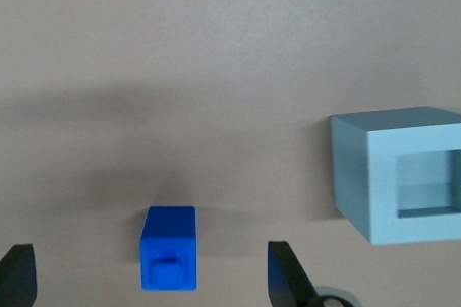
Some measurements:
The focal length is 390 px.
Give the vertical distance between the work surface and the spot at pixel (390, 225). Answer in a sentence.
It's 77 millimeters up.
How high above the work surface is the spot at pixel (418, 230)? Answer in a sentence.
Its height is 77 millimeters.
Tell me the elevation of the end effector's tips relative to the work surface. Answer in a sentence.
The drop is 214 millimeters.
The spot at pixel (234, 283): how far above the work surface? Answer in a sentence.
Its height is 0 millimeters.
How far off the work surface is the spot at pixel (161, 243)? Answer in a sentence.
Its height is 65 millimeters.
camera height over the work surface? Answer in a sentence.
It's 361 millimeters up.
